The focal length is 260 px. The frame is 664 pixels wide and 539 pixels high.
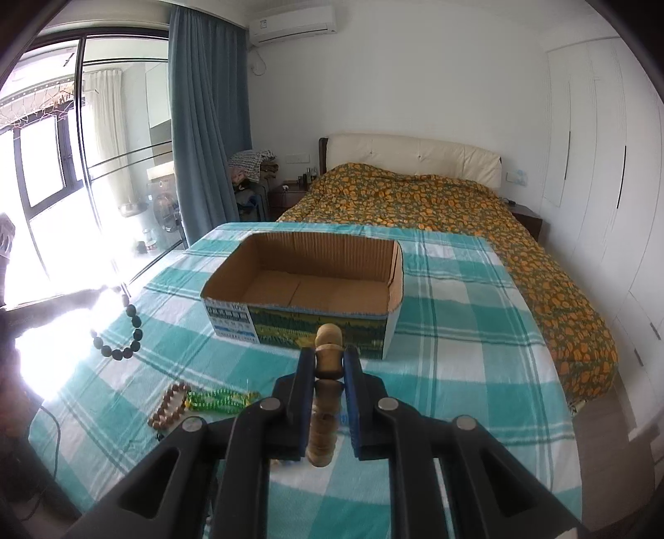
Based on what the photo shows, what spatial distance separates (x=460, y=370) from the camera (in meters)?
0.310

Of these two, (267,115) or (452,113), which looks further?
(267,115)

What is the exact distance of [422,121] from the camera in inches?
73.86

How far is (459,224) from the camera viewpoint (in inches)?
58.46

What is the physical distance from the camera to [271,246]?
501mm

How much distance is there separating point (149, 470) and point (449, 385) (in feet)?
1.112

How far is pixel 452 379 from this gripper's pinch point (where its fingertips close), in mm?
258

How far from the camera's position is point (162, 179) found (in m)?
2.112

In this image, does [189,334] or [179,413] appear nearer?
[179,413]

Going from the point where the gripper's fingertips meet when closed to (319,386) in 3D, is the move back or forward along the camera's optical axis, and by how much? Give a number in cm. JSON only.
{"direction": "back", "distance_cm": 2.2}

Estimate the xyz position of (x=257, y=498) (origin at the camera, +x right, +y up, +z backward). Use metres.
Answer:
(-0.015, -0.046, -0.039)

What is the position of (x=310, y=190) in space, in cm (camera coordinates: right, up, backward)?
(-14.9, 84.2, -210.7)

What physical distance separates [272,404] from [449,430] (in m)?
0.054

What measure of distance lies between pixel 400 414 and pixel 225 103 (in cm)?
265.3

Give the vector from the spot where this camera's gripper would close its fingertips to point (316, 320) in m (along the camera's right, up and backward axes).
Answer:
(-0.014, -0.006, -0.188)

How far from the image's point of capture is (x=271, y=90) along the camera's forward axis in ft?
6.512

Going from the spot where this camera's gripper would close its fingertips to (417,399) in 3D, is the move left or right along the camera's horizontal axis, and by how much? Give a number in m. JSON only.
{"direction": "right", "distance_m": 0.112}

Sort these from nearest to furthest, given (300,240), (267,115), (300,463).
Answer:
(300,463) < (300,240) < (267,115)

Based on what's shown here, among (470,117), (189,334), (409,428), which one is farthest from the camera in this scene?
(470,117)

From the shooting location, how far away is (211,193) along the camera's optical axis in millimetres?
1705

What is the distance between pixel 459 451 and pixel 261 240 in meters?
0.496

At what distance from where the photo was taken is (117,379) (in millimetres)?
300

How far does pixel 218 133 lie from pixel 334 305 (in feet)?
6.292

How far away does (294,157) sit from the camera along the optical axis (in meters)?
2.385

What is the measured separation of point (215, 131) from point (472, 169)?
2205 mm

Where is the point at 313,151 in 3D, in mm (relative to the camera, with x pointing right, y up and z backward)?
(-143, 1361, -2300)

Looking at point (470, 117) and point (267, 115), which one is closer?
point (470, 117)
